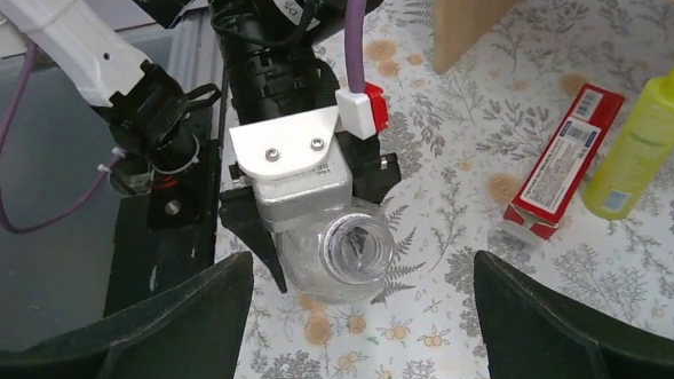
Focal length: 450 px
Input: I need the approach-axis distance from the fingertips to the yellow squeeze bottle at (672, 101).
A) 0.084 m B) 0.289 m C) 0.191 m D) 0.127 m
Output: C) 0.191 m
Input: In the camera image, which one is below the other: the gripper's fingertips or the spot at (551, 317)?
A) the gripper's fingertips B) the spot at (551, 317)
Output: B) the spot at (551, 317)
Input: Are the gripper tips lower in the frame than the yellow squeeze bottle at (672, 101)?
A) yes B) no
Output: A) yes
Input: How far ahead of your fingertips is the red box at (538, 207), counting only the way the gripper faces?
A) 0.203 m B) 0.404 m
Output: A) 0.203 m
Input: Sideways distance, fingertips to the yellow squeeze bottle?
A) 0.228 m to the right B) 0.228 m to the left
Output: A) 0.228 m to the right
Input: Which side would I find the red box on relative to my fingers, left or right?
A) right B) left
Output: A) right
